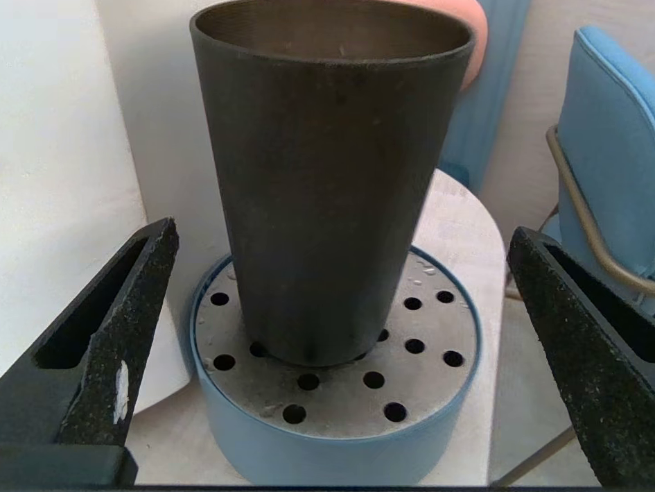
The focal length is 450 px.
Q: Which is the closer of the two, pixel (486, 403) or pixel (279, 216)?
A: pixel (279, 216)
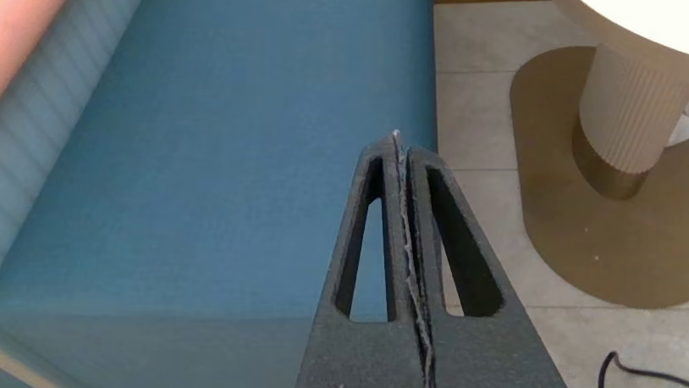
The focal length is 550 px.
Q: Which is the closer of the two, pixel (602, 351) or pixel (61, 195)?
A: pixel (61, 195)
